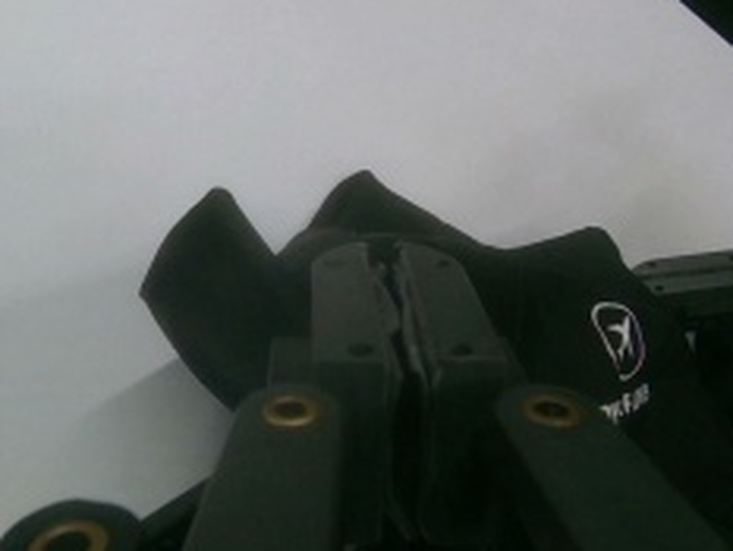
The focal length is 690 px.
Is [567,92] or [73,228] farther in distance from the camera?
[567,92]

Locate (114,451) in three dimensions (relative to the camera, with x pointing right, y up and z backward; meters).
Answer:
(-0.063, -0.044, -0.168)

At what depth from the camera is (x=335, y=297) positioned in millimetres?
95

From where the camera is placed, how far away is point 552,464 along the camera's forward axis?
65mm

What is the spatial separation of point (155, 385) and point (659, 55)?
40.7 centimetres

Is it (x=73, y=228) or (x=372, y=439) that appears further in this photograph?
(x=73, y=228)

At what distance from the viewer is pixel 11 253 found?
0.186 metres

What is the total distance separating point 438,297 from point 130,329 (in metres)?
0.121

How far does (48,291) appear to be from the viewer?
18.5 cm

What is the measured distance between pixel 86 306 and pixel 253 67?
136 mm

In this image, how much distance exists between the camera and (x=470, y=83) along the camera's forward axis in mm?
340

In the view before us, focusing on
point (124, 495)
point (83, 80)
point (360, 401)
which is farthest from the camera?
point (83, 80)

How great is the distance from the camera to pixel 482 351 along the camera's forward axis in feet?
0.269

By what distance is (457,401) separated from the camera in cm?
7.9

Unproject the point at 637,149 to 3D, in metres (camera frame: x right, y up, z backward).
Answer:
(0.142, 0.067, -0.371)

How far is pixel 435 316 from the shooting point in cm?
9.1

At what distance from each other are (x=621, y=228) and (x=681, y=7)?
297mm

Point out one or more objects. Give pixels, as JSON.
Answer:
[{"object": "white aeroplane logo", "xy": [621, 341]}]
